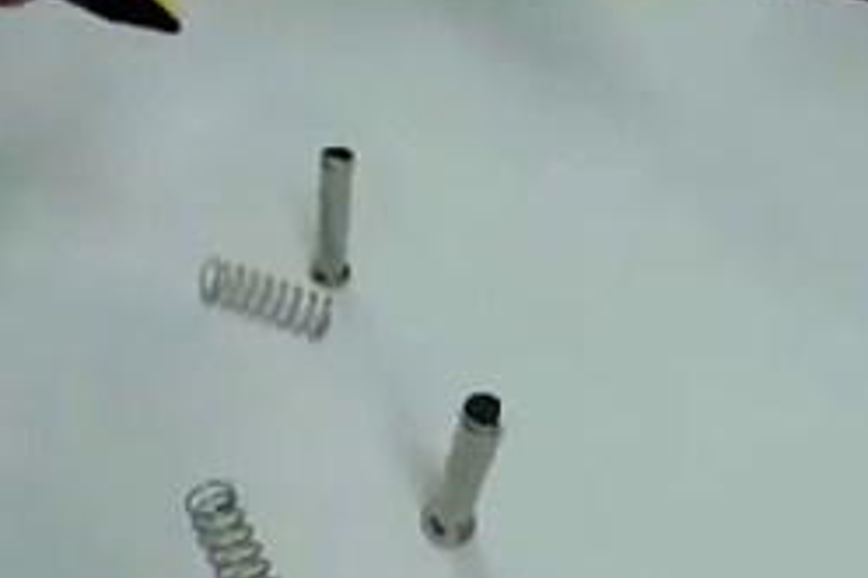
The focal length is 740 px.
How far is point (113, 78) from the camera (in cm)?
41.6
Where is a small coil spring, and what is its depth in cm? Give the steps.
Position in the image: (274, 299)
Endpoints: (199, 276), (332, 320)
Size in pixels = √((332 − 199)² + (320 − 276)²) = 140 px
Actual size ≈ 5.6 cm
Depth = focal length × actual size / size in pixels = 740 × 5.6 / 140 = 29.6 cm
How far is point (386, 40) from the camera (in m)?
0.480
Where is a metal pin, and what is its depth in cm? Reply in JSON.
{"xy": [477, 439], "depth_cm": 18.1}
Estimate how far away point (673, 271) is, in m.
0.322
